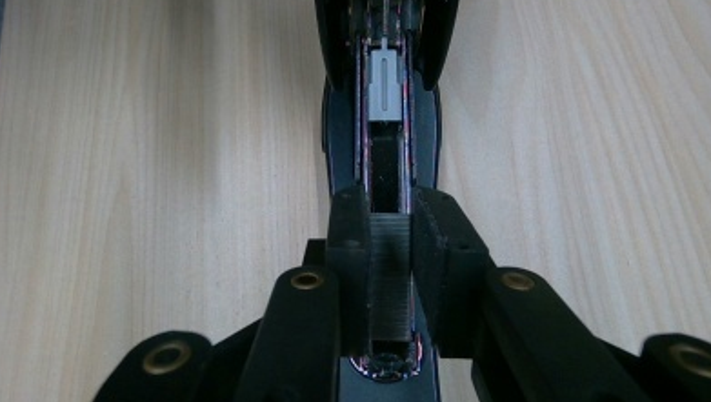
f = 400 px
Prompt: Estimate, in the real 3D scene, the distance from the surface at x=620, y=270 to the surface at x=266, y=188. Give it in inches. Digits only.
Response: 6.3

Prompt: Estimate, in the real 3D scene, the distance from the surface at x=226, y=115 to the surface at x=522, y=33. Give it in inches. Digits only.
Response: 6.0

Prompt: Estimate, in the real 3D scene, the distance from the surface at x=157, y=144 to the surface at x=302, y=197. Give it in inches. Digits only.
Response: 3.0

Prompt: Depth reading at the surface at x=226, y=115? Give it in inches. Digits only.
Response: 7.5

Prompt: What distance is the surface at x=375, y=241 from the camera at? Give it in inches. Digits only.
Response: 4.3

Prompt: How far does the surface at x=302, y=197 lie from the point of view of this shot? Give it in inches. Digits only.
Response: 7.1

